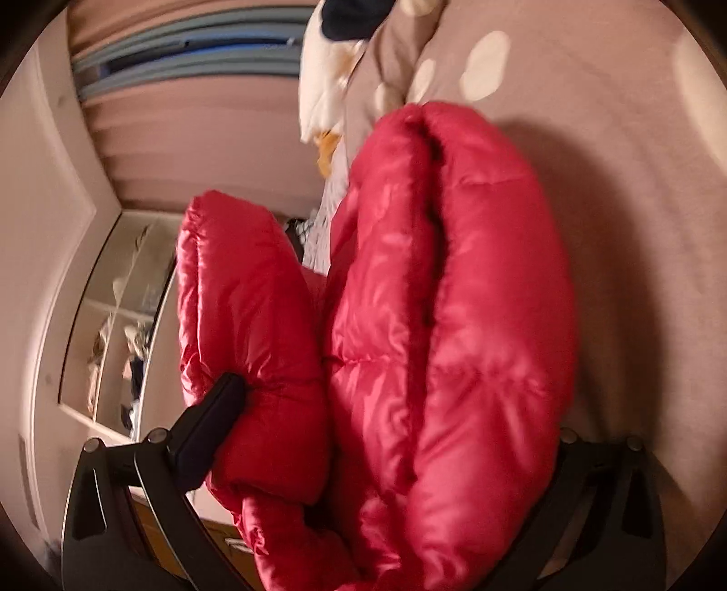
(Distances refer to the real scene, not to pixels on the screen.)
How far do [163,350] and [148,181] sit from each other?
114.7 cm

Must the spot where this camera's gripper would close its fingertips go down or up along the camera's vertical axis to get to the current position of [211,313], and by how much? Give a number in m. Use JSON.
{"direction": "up", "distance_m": 0.031}

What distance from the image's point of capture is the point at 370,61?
0.309m

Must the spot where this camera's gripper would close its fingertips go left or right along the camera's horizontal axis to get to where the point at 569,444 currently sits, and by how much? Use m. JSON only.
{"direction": "right", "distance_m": 0.059}

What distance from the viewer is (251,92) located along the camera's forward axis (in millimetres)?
980

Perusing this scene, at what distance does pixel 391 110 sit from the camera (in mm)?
356

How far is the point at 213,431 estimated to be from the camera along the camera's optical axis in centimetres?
7.4

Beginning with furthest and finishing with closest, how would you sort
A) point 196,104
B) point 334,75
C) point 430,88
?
point 196,104 > point 334,75 > point 430,88

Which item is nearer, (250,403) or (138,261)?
(250,403)

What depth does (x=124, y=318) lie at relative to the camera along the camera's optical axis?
1248mm

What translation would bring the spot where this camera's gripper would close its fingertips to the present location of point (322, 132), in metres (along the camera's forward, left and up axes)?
(0.490, 0.107, 0.460)

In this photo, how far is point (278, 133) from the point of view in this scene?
121.9 cm

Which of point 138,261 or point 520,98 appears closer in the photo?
point 520,98

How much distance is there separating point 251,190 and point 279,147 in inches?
14.92

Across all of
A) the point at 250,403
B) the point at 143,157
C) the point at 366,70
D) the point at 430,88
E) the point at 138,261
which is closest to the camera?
the point at 250,403

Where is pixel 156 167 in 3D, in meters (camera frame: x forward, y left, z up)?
(1.277, 1.335, 0.841)

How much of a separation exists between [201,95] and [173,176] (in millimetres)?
649

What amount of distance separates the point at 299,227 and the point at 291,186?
27.8 centimetres

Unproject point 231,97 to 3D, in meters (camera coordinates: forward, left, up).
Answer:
(0.987, 0.647, 0.977)

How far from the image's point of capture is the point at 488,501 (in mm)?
46

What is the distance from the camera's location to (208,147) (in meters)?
1.243

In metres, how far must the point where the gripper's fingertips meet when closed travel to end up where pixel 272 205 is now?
1.767

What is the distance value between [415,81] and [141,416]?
1877 mm

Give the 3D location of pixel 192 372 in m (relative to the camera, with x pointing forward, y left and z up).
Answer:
(0.094, 0.069, -0.030)

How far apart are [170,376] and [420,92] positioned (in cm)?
178.4

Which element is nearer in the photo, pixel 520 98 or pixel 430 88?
pixel 520 98

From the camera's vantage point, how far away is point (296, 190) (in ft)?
5.166
